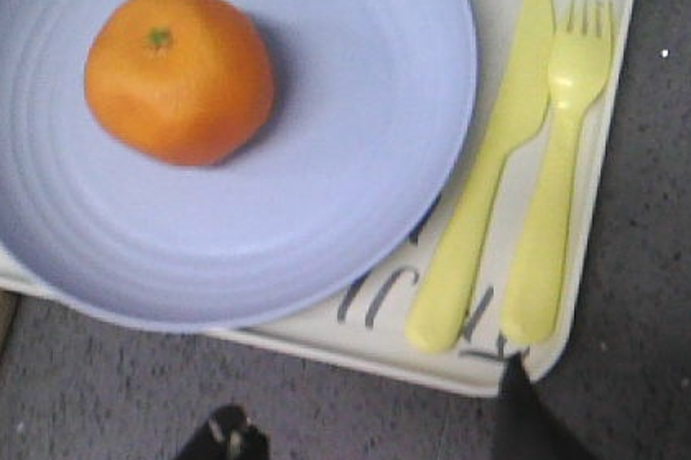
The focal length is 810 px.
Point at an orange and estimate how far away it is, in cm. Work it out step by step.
Location: (176, 68)
Opposite edges: (99, 34), (267, 118)
Span in pixels = √((267 - 99)² + (118 - 34)²) = 188 px
Real span ≈ 7.1 cm
Depth = focal length × real span / span in pixels = 810 × 7.1 / 188 = 30.6 cm
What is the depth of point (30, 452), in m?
0.340
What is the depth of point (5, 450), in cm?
34.2
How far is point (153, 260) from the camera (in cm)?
35.1
